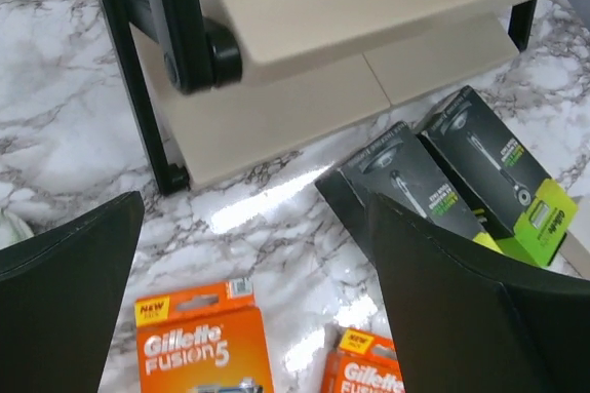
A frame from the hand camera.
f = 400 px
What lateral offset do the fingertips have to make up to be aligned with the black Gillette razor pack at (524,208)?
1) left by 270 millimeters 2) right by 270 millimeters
2)
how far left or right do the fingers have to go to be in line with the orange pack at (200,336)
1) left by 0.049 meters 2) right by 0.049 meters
1)
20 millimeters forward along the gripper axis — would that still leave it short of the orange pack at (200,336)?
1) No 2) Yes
1)
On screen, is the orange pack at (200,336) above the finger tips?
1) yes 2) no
2)
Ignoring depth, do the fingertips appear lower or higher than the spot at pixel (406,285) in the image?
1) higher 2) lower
1)
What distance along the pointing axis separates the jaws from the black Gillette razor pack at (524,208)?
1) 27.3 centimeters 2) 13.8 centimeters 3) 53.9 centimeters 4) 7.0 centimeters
2)
